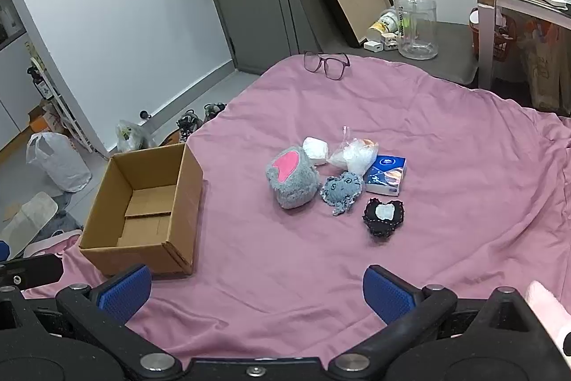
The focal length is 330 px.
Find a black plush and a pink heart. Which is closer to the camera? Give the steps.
Black plush: at (380, 229), depth ~ 41.8 cm
Pink heart: at (286, 163), depth ~ 49.3 cm
Depths: 41.8 < 49.3
Closer to the camera: black plush
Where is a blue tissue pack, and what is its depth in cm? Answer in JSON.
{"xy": [383, 179], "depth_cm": 47.4}
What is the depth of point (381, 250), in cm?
41.6
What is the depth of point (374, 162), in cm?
50.8
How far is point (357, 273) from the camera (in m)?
0.405
